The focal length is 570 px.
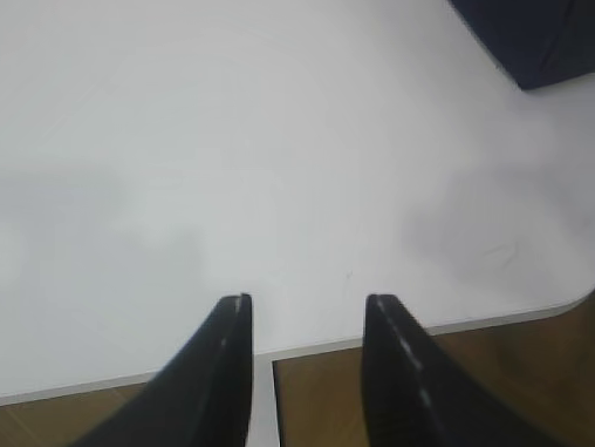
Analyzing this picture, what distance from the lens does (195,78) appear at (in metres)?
0.359

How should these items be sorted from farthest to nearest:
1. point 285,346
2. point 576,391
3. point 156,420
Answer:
point 576,391
point 285,346
point 156,420

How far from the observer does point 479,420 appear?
76 mm

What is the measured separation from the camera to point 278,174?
0.322 meters

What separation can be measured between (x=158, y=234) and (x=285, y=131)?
0.305 feet

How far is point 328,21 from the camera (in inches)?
14.63

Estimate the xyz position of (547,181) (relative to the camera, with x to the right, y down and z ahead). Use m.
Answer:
(0.133, -0.023, 0.307)

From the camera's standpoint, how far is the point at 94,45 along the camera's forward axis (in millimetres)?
380

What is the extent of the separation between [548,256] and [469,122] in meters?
0.088

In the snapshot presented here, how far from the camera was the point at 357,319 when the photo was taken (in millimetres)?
279

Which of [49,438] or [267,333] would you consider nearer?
[267,333]

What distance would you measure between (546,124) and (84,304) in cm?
26.7

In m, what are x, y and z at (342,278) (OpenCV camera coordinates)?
(0.023, 0.027, 0.291)

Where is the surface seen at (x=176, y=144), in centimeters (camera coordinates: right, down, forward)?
(-7.2, -4.6, 33.7)

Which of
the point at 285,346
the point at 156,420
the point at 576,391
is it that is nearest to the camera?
the point at 156,420

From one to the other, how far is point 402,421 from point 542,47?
0.282m

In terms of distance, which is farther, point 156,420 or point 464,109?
point 464,109

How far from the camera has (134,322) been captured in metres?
0.291

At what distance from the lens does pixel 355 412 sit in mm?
919

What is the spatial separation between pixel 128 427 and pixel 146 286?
0.761 ft

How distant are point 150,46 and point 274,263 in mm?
180

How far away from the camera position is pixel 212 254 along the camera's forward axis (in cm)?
30.3

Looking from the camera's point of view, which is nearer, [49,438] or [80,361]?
[80,361]
